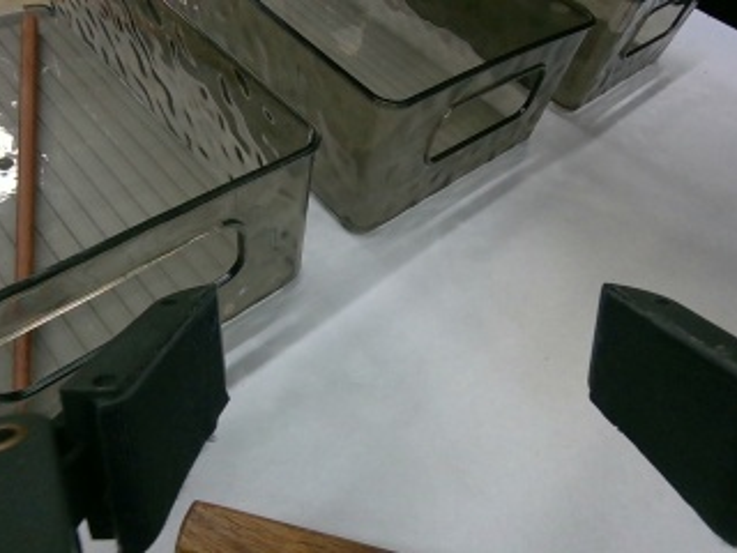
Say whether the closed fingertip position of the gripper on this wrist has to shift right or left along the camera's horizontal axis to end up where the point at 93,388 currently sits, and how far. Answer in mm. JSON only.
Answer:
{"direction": "left", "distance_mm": 45}

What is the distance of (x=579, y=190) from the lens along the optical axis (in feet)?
0.963

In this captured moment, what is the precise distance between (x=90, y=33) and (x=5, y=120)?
0.071 m

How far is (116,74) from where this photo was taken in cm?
27.8

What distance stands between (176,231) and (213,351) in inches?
2.45

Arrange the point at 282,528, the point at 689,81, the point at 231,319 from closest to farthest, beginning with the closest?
the point at 282,528
the point at 231,319
the point at 689,81

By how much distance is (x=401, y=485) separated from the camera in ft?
0.591

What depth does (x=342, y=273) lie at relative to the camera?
0.230 meters

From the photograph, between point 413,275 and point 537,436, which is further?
point 413,275

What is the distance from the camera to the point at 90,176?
235 millimetres

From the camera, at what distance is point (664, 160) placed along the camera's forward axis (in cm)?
32.7

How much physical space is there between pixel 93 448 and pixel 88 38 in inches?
11.67

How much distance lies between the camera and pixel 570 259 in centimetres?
26.0

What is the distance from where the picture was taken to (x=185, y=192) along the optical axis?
0.239 meters

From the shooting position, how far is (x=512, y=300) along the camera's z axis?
237 millimetres

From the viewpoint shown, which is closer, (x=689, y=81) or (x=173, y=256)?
(x=173, y=256)

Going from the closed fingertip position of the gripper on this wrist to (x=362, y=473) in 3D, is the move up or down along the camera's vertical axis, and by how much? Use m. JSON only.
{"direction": "down", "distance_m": 0.063}

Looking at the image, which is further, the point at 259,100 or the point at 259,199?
the point at 259,100

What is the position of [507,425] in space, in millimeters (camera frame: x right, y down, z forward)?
(56, 60, 200)

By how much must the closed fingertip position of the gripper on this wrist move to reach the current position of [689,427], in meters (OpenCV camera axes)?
(0.038, 0.015, -0.040)

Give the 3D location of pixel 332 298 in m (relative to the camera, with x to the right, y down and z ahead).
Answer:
(-0.016, 0.010, 0.221)

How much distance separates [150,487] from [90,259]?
7.7cm

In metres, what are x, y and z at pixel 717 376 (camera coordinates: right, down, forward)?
(0.048, 0.014, 0.069)

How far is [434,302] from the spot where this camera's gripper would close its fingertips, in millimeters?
118

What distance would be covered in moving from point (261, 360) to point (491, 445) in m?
0.096

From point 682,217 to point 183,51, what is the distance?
0.285 m

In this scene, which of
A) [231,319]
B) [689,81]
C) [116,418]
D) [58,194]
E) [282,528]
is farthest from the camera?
[689,81]
